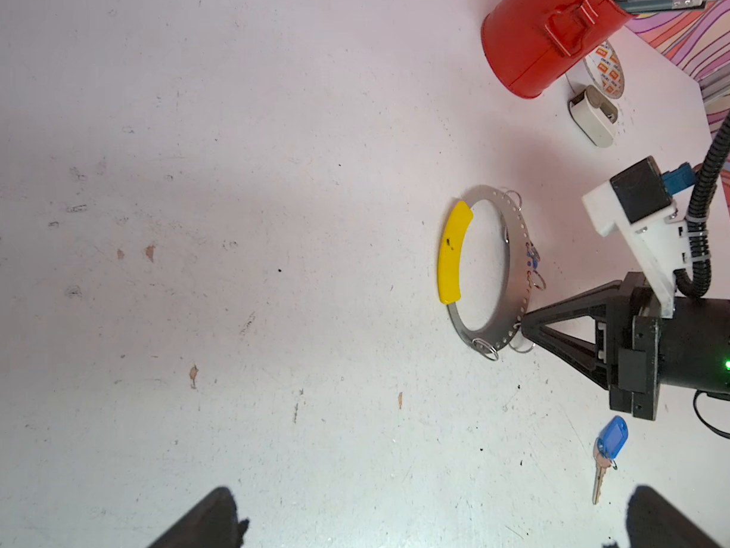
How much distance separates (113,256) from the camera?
22.4 cm

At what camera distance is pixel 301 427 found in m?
0.24

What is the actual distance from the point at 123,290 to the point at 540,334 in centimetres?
27.0

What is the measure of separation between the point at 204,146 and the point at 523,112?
0.31m

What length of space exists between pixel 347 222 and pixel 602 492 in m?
0.31

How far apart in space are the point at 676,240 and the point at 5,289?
0.35 meters

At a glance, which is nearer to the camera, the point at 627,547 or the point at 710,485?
the point at 627,547

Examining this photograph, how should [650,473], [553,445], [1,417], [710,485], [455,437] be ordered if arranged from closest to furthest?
1. [1,417]
2. [455,437]
3. [553,445]
4. [650,473]
5. [710,485]

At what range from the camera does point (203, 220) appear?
0.24 metres

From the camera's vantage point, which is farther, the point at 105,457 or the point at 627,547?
the point at 627,547

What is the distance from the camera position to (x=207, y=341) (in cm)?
23.1

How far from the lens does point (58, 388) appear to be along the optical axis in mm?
203

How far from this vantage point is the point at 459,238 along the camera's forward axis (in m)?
0.32

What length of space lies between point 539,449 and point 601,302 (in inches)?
5.18

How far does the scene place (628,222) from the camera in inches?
9.00

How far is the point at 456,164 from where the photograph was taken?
13.32 inches

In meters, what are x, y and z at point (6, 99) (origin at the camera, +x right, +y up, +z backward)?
(-0.165, 0.076, -0.223)

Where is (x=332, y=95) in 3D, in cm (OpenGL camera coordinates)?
(-2.1, 12.0, -30.2)

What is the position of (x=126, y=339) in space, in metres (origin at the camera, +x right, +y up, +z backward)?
(-0.113, -0.030, -0.217)

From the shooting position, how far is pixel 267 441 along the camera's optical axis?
230 mm

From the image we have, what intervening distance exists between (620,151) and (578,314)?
12.53 inches

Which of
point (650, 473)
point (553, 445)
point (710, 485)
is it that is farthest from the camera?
point (710, 485)

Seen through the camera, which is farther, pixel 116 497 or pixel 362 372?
pixel 362 372
